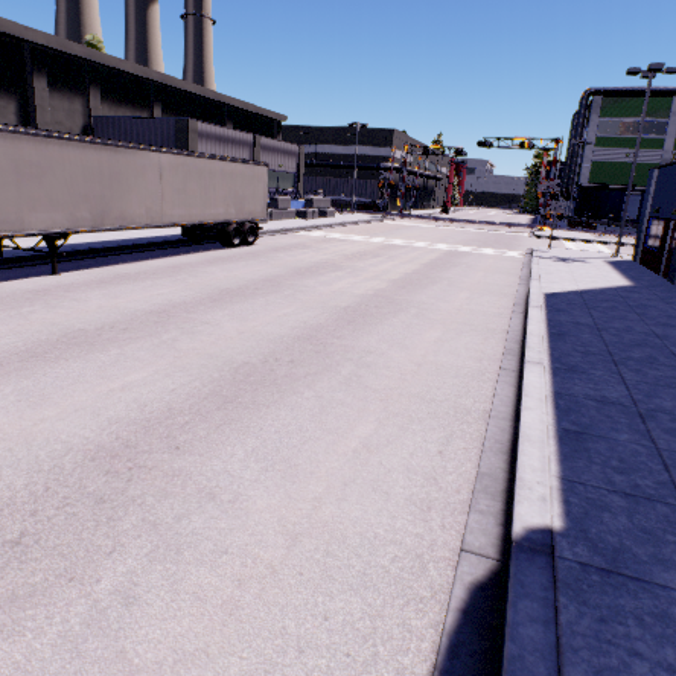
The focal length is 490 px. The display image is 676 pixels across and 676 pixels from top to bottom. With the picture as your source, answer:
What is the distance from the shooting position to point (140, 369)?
8.07 metres

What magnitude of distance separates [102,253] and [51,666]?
57.9 feet

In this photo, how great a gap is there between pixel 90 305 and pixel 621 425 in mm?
11078

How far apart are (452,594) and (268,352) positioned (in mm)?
5989

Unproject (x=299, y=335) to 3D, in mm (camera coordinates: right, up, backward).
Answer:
(-792, 80, -10259)

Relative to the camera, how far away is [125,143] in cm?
1581

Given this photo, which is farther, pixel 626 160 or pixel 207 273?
pixel 626 160

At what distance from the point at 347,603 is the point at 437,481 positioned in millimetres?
1930

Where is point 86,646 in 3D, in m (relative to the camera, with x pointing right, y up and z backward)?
(-1.65, -2.02, -3.44)

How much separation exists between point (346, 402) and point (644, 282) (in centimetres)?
1677

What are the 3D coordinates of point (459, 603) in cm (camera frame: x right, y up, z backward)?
(92, -199, -377)

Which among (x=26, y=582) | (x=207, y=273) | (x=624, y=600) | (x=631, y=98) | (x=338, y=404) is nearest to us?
(x=624, y=600)

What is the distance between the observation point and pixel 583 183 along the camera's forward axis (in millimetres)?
55214

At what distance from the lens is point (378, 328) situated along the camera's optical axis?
11147 mm

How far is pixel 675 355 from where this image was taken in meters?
9.46

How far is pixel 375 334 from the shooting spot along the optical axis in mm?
10668

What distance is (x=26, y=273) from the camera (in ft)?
48.2

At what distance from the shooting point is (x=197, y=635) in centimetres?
354

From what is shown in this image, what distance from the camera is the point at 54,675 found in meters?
3.25

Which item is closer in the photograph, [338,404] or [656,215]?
[338,404]

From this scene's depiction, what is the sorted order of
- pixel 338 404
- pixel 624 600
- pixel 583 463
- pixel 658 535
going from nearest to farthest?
pixel 624 600, pixel 658 535, pixel 583 463, pixel 338 404

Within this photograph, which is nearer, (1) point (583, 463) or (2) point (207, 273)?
(1) point (583, 463)

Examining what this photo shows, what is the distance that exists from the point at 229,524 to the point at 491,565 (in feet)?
7.64
